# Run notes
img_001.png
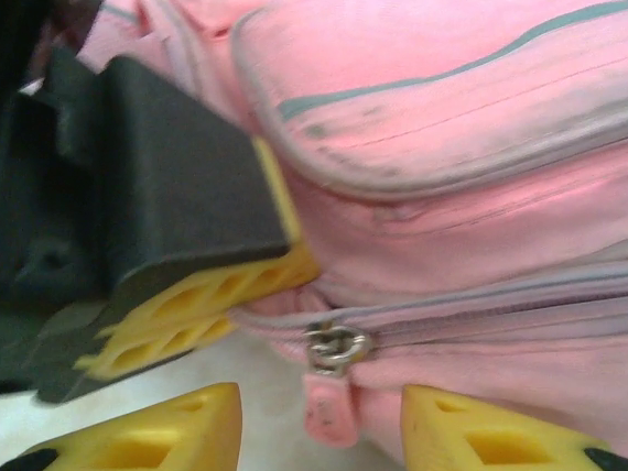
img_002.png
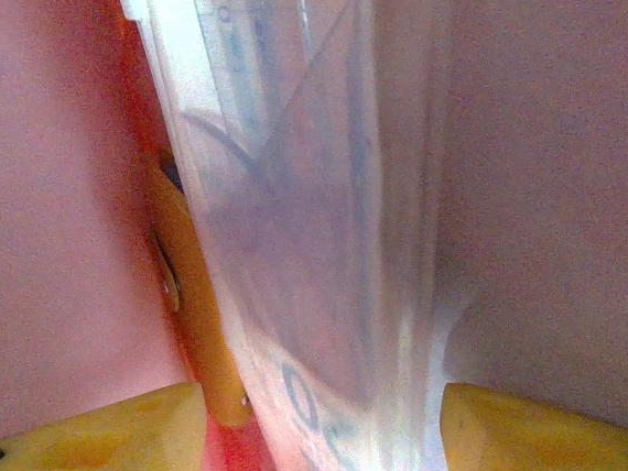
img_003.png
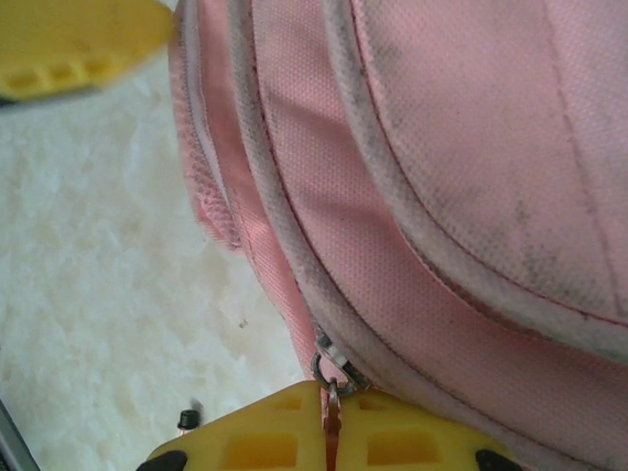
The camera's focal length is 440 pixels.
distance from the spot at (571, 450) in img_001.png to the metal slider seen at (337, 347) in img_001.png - 5.4 centimeters
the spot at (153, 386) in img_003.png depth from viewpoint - 25.8 centimeters
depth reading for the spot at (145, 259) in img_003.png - 27.1 centimeters
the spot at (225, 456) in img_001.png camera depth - 7.8 centimeters
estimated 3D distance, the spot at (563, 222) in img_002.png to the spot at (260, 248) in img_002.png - 6.9 centimeters
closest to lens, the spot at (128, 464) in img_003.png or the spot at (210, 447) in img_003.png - the spot at (210, 447) in img_003.png
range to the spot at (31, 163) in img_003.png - 35.4 centimeters
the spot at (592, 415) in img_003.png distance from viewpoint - 6.9 centimeters
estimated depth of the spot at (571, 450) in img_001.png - 6.2 centimeters
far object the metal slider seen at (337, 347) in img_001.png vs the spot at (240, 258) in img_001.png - the metal slider seen at (337, 347) in img_001.png
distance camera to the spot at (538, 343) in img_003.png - 7.3 centimeters
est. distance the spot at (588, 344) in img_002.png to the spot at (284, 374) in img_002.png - 7.9 centimeters
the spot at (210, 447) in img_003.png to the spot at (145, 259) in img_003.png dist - 22.6 centimeters
